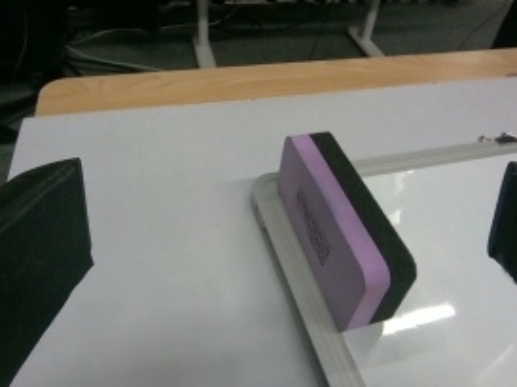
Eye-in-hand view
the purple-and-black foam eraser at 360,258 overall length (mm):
109
